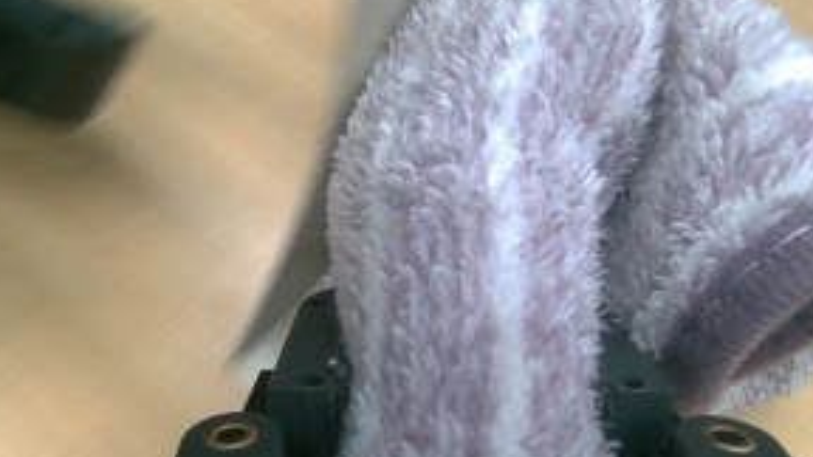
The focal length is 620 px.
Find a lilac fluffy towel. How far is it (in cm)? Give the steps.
Location: (498, 128)
Edge pixels: (340, 305), (596, 326)
Span in the image = √((596 − 340)² + (326 − 305)²) = 257 px
True span ≈ 3.4 cm
Depth = focal length × true span ÷ span in the image = 620 × 3.4 ÷ 257 = 8.2 cm
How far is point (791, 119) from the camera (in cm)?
8.2
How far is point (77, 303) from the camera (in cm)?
12.2
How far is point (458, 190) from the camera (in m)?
0.077
